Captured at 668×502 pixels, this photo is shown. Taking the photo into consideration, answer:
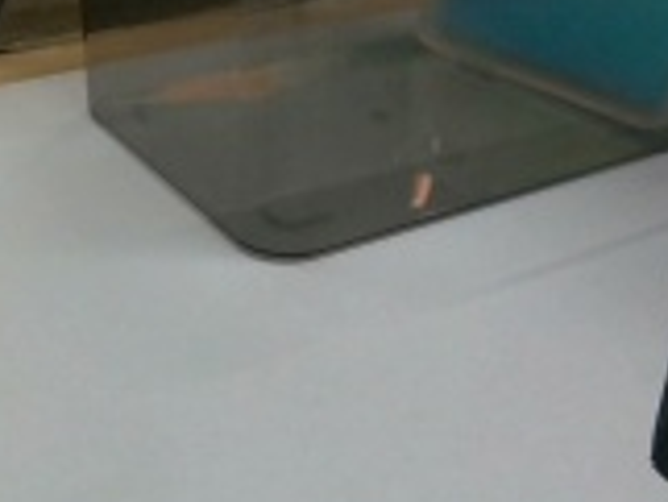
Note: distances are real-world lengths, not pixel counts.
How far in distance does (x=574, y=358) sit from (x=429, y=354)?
0.137ft

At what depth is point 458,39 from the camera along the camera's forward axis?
0.304 m

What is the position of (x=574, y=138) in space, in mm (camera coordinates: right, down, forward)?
(88, -42, 367)

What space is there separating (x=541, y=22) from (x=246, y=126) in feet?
0.353

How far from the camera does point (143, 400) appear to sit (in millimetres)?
245

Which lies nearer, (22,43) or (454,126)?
(454,126)

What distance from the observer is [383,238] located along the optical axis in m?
0.330

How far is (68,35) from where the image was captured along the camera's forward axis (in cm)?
47.0

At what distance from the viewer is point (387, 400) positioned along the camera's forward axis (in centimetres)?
25.7

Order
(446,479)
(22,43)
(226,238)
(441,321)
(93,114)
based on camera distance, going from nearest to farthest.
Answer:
(446,479) < (441,321) < (226,238) < (93,114) < (22,43)

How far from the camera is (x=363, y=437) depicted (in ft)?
0.797

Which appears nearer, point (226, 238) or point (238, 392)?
point (238, 392)

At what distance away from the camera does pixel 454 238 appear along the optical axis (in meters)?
0.335

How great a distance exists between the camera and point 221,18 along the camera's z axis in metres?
0.285

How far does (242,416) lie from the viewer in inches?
9.58

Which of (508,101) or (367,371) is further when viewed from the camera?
(508,101)

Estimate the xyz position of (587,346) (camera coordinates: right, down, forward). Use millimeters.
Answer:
(72, 28, 288)

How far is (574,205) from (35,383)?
214 millimetres

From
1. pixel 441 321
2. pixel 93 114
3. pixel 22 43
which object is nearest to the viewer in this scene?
pixel 441 321

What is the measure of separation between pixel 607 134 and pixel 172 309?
0.628ft

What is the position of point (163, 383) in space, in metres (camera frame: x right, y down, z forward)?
(-0.048, 0.038, 0.251)

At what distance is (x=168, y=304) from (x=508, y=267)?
0.116 metres
